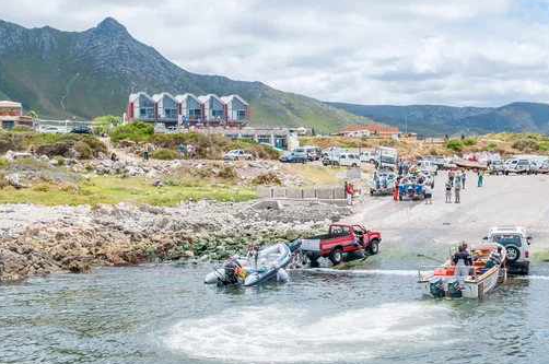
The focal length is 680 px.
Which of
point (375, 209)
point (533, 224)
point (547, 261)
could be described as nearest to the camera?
point (547, 261)

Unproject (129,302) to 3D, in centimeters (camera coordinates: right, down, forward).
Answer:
(-562, 467, 2642)

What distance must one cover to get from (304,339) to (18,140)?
63476 mm

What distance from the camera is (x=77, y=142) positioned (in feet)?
237

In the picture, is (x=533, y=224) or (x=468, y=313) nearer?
(x=468, y=313)

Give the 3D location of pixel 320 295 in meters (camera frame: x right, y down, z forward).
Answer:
(1.86, 4.55, 27.11)

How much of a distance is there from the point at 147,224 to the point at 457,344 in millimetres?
24772

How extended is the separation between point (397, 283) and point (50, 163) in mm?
42484

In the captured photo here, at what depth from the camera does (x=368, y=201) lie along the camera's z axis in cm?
5186

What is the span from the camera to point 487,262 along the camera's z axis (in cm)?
2799

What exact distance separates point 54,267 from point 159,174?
3076cm

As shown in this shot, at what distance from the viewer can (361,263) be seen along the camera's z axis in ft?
111

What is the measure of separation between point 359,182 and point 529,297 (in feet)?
124

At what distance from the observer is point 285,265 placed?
3153 cm

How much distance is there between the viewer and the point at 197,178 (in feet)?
201

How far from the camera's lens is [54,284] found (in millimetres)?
29668

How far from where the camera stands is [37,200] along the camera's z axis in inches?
1751

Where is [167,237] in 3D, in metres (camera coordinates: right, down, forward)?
(-6.08, 3.19, 38.91)

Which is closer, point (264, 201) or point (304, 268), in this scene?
point (304, 268)

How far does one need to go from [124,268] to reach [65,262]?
9.31 feet

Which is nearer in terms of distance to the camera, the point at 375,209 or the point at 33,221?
the point at 33,221

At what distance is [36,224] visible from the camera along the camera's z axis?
123ft

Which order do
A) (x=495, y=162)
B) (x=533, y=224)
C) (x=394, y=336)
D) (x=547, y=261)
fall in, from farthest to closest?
(x=495, y=162) > (x=533, y=224) > (x=547, y=261) > (x=394, y=336)
